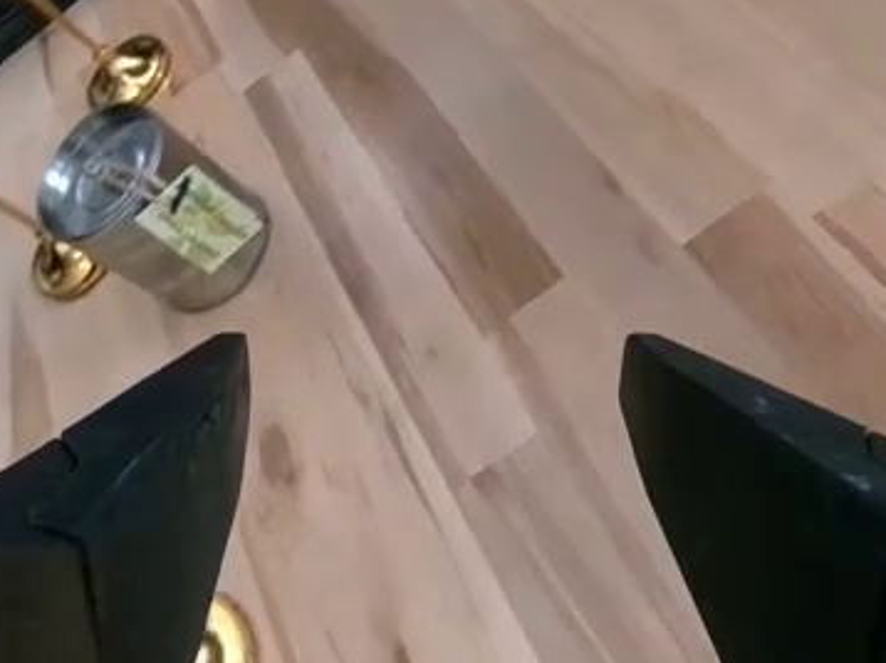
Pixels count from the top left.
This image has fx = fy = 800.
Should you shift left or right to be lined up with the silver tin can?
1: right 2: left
2
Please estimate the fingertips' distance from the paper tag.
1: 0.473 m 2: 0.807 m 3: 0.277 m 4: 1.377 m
3
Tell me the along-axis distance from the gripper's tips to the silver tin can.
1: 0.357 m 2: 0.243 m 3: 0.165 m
2
